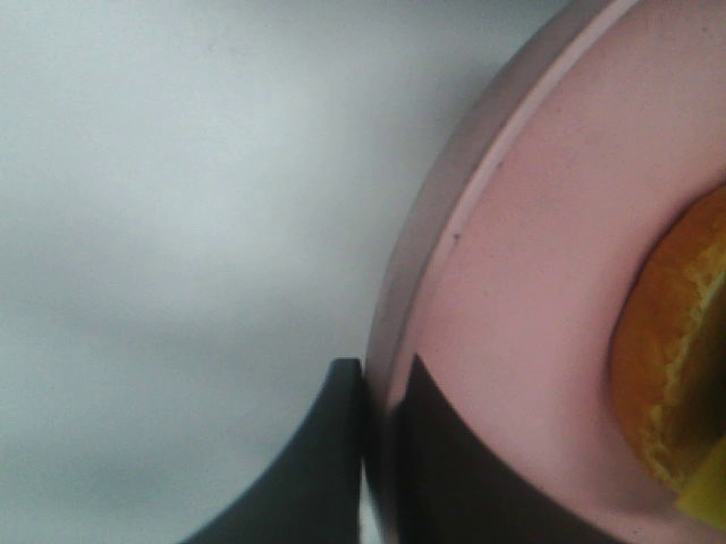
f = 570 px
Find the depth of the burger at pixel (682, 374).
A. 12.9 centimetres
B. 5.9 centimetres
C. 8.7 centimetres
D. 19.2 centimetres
A. 12.9 centimetres
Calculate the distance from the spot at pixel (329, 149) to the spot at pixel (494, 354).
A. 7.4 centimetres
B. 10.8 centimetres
B. 10.8 centimetres
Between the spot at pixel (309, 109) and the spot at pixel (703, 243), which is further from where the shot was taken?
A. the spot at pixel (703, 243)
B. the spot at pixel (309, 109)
B. the spot at pixel (309, 109)
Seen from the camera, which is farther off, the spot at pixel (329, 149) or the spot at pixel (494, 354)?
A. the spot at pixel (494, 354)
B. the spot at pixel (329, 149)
B. the spot at pixel (329, 149)
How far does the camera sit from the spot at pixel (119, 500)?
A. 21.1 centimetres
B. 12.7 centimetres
A. 21.1 centimetres
